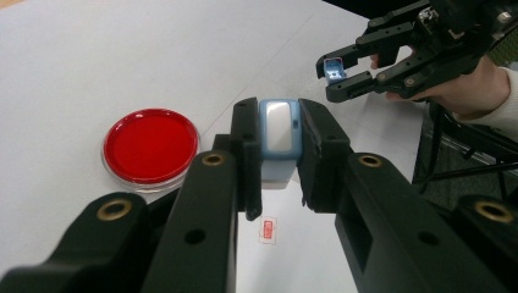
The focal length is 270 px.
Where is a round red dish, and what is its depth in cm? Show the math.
Pixel: (149, 149)
Endpoints: (104, 146), (197, 146)
Span in pixels = 197 - 104 = 93 px
Actual span ≈ 7.4 cm
Distance = focal length * actual span / span in pixels = 270 * 7.4 / 93 = 21.5 cm
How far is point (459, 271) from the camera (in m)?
0.046
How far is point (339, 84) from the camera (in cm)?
23.7
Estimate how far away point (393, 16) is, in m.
0.240
